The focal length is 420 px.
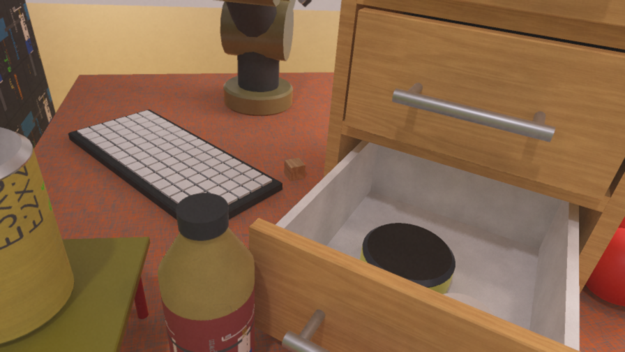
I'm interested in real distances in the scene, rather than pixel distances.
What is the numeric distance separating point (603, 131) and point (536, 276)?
0.177 meters

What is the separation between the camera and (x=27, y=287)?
240 mm

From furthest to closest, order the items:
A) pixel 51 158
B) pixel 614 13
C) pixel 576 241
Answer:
pixel 51 158 > pixel 576 241 > pixel 614 13

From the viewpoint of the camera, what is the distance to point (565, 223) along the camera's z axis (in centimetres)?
37.0

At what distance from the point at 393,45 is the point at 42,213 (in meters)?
0.275

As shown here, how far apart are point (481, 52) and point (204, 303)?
0.858 feet

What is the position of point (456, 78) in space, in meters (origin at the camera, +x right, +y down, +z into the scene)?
(0.113, -0.076, 0.334)

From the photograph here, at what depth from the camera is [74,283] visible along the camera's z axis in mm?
291

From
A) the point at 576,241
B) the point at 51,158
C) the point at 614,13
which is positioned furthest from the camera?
the point at 51,158

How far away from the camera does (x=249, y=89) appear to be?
0.734 meters

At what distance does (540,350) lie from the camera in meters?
0.225

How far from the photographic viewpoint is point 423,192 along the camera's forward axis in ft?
1.622

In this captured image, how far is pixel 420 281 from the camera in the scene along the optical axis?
1.168ft

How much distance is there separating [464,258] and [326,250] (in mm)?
218

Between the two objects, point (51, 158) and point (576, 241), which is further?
point (51, 158)

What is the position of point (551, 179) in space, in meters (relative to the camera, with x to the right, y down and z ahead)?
(0.187, 0.003, 0.333)

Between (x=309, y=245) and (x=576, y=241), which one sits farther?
(x=576, y=241)

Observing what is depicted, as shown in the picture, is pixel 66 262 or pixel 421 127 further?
pixel 421 127

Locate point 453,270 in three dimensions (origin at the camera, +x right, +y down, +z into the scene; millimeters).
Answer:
(124, 83, 373)

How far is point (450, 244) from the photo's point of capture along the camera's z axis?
453 mm

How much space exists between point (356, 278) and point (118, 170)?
392 mm

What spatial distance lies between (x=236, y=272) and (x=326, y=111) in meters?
0.546

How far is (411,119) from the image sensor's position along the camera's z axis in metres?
0.367
